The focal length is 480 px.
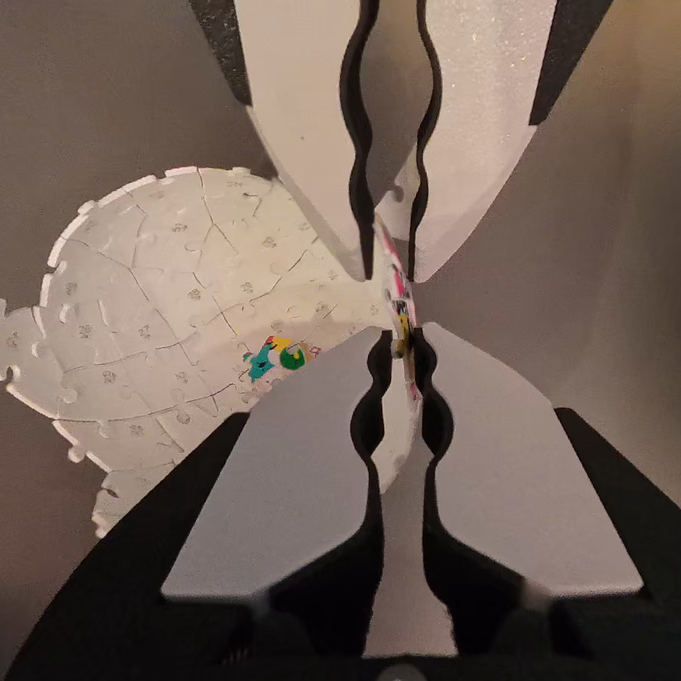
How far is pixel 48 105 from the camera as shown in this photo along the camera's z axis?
1.090ft

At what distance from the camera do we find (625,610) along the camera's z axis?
0.056 meters

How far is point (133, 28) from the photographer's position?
349 millimetres

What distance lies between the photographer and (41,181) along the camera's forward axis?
0.311 meters

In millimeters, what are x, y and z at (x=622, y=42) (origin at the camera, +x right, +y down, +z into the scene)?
(186, -193, 297)

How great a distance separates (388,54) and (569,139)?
12.8 cm

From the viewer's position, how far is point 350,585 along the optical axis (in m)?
0.071

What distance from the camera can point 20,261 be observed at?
0.292 metres

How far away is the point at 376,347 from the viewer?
0.117 metres

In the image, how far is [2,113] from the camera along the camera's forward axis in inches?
13.14

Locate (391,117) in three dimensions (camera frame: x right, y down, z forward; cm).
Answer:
(3.5, -13.4, 29.7)

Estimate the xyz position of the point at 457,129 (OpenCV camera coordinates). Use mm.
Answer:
(28, -48, 111)

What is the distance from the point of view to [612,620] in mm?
55
